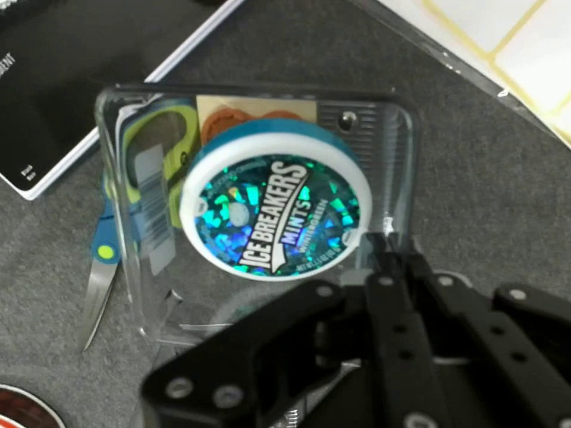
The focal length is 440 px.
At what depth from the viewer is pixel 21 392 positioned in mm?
353

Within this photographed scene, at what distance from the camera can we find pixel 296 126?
0.15m

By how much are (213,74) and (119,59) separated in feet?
0.17

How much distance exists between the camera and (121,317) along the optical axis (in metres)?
0.32

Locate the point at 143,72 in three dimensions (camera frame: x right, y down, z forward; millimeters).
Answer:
(-79, -79, 250)

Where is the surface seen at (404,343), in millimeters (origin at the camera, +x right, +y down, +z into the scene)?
(25, 27, 90)

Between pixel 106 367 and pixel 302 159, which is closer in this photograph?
pixel 302 159

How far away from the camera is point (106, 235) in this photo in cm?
29.3

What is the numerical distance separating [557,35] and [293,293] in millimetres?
222

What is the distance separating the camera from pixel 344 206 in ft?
0.54

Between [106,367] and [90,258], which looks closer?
[90,258]

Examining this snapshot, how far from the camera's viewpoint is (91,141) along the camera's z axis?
0.878 feet

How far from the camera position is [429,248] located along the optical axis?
287 mm

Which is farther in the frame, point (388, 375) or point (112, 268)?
point (112, 268)

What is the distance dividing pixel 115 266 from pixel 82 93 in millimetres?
113

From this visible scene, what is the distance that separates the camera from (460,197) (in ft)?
0.89

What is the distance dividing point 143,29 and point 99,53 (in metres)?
0.03
